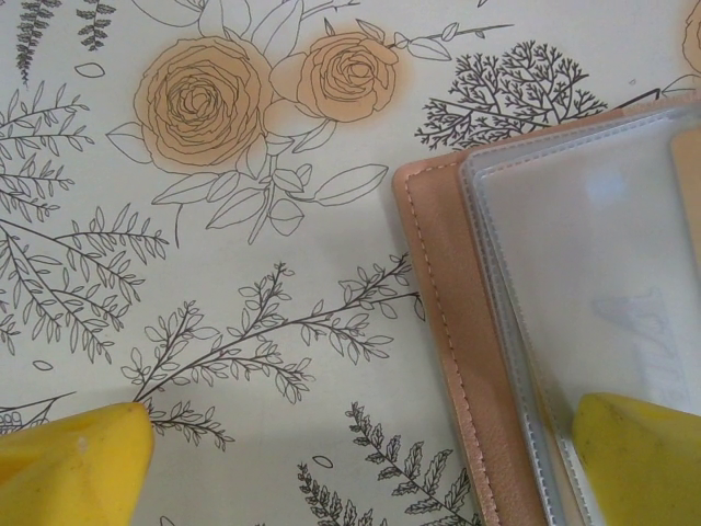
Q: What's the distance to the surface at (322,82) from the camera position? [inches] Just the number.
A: 4.6
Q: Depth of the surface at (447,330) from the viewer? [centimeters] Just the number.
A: 10.6
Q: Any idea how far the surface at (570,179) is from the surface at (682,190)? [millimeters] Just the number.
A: 27
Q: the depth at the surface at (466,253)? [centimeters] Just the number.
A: 10.4
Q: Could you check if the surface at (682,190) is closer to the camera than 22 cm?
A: Yes
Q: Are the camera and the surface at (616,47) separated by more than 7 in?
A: No
